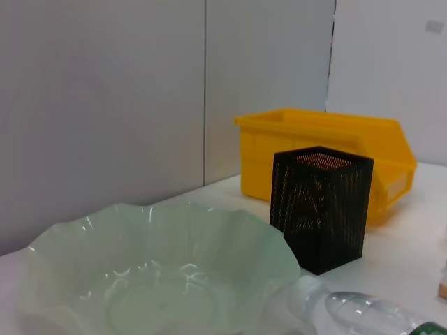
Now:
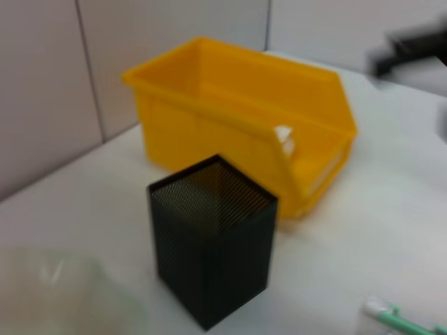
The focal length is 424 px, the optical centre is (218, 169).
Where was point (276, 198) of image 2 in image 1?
[372, 160]
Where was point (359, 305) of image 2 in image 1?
[443, 269]
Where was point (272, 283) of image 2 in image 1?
[365, 257]
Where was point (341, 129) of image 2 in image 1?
[403, 164]
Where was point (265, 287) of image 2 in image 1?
[360, 256]
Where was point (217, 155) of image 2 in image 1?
[319, 146]
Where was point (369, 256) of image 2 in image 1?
[444, 246]
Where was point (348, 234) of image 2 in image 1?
[423, 235]
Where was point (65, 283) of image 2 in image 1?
[206, 231]
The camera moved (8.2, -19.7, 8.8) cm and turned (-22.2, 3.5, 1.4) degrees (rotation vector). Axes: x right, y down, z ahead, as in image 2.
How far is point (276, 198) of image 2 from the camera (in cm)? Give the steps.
Same point in image 1: (372, 160)
Lens distortion: small
With the camera's turn undone = (372, 160) rotated by (22.2, -3.5, -1.4) degrees = (353, -16)
Parallax in y = -16 - 198 = -214 px
Pixels from centre = -16 - 169 = -185 px
Depth = (focal length * move down - pixels from centre * move ahead) / parallax = (424 * (-19.7) - (-185) * 8.8) / (-214) = (-8352.8 - (-1628)) / (-214) = -6724.8 / (-214) = 31.4 cm
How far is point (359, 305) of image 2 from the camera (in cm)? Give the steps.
Same point in image 1: (443, 269)
Lens distortion: small
With the camera's turn undone = (443, 269) rotated by (22.2, -3.5, -1.4) degrees = (408, 97)
Parallax in y = 97 - 305 = -208 px
Pixels from centre = 97 - 169 = -72 px
Depth = (focal length * move down - pixels from centre * move ahead) / parallax = (424 * (-19.7) - (-72) * 8.8) / (-208) = (-8352.8 - (-633.6)) / (-208) = -7719.2 / (-208) = 37.1 cm
